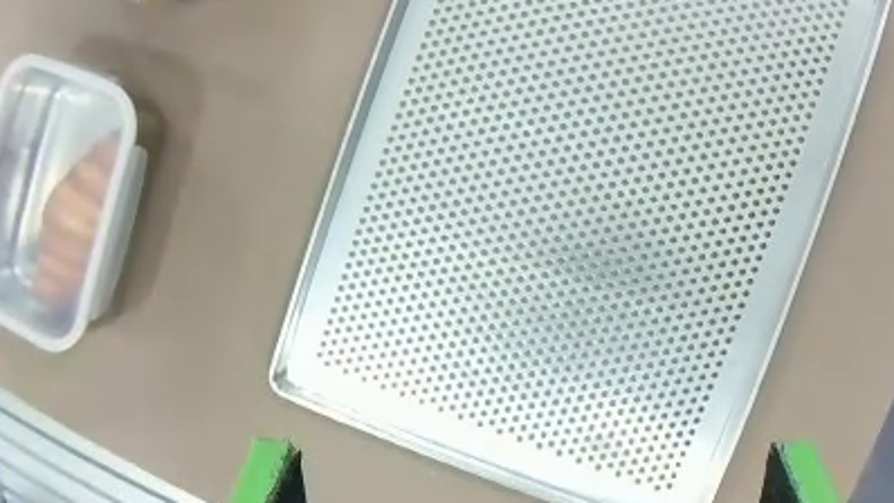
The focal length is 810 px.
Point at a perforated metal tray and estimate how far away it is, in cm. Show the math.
Location: (600, 167)
Opposite edges: (357, 103), (805, 263)
Size in pixels = √((805 - 357)² + (263 - 103)²) = 476 px
Physical size ≈ 31.2 cm
Depth = focal length × physical size / size in pixels = 810 × 31.2 / 476 = 53.1 cm
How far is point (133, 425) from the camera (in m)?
0.55
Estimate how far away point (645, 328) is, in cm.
51.8
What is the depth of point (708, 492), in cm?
50.8
